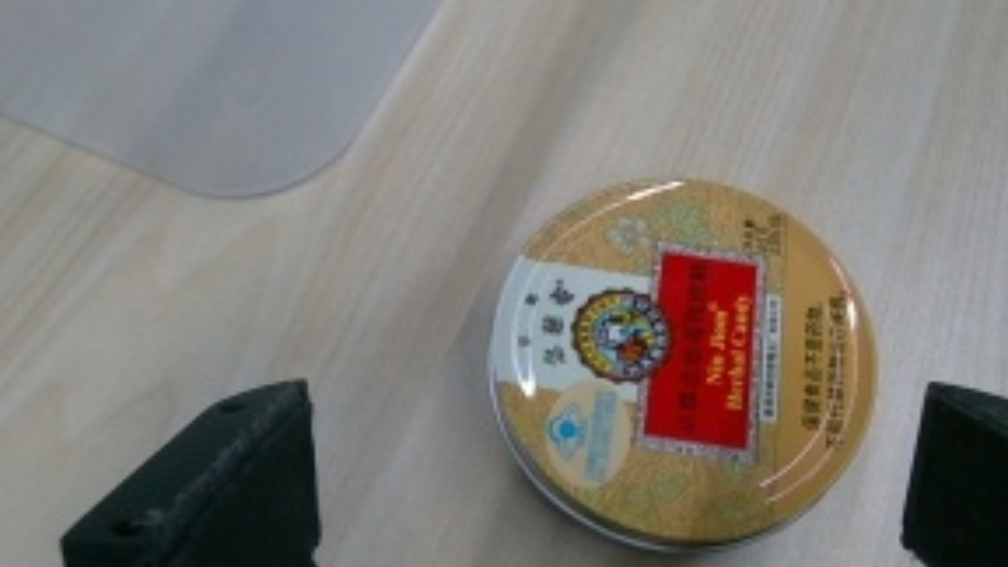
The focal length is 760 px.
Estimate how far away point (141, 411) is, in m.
0.155
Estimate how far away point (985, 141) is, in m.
0.182
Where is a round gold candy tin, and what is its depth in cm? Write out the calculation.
Location: (684, 344)
Edges: (491, 364), (873, 364)
Span in pixels = 873 - 491 = 382 px
Actual span ~ 6.9 cm
Distance from the camera = focal length * actual span / span in pixels = 760 * 6.9 / 382 = 13.7 cm
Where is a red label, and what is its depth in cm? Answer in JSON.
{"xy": [698, 397], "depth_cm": 13.4}
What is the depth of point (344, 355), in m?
0.160
